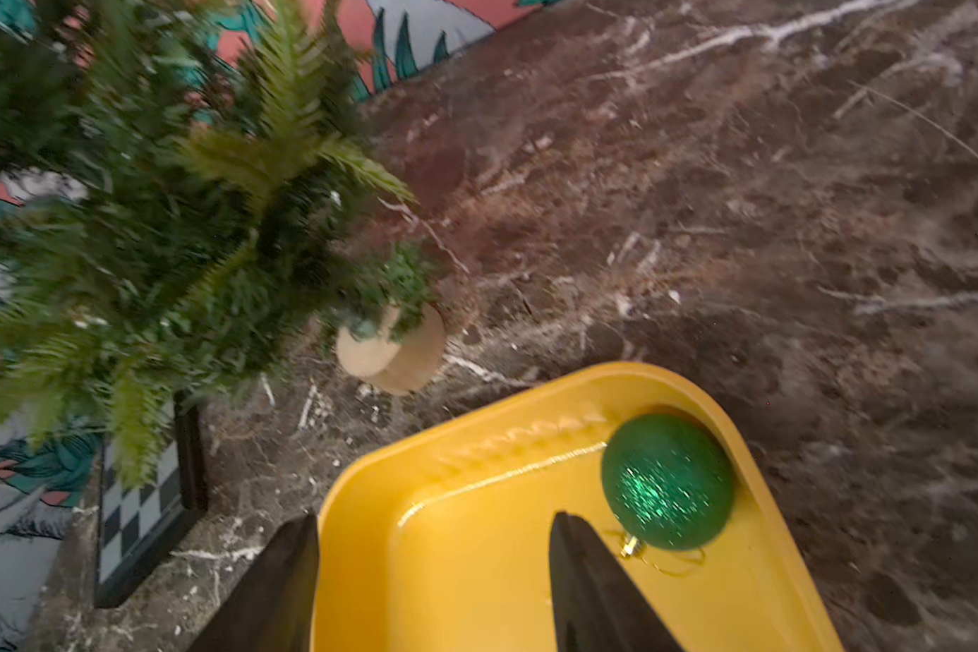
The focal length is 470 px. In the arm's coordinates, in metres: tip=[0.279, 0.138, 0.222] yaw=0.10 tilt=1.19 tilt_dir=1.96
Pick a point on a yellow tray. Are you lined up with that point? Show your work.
Yellow tray: at (439, 511)
Where the gripper would land, going straight down: (667, 603)
Error right in the picture ≈ -0.131 m
Error up in the picture ≈ 0.050 m
Picture right, in the arm's axes = (cos(yaw), sin(yaw)) = (cos(0.10), sin(0.10)) = (0.995, 0.100)
Picture up, in the arm's axes = (-sin(yaw), cos(yaw)) = (-0.100, 0.995)
Move = error right · picture right + error up · picture up = -0.131 · (0.995, 0.100) + 0.050 · (-0.100, 0.995) = (-0.135, 0.037) m
New position = tip + move = (0.279, 0.138) + (-0.135, 0.037) = (0.144, 0.175) m
Distance to move = √((-0.135)² + 0.037²) = 0.140 m
Lined up (within 0.02 m)? 0.140 ≥ 0.02, so no
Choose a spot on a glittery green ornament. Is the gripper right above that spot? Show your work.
Glittery green ornament: at (665, 464)
Where the gripper would land, going straight down: (667, 603)
Error right in the picture ≈ 0.022 m
Error up in the picture ≈ 0.045 m
Picture right, in the arm's axes = (cos(yaw), sin(yaw)) = (cos(0.10), sin(0.10)) = (0.995, 0.100)
Picture up, in the arm's axes = (-sin(yaw), cos(yaw)) = (-0.100, 0.995)
Move = error right · picture right + error up · picture up = 0.022 · (0.995, 0.100) + 0.045 · (-0.100, 0.995) = (0.017, 0.047) m
New position = tip + move = (0.279, 0.138) + (0.017, 0.047) = (0.296, 0.185) m
Distance to move = √(0.017² + 0.047²) = 0.050 m
Lined up (within 0.02 m)? 0.050 ≥ 0.02, so no
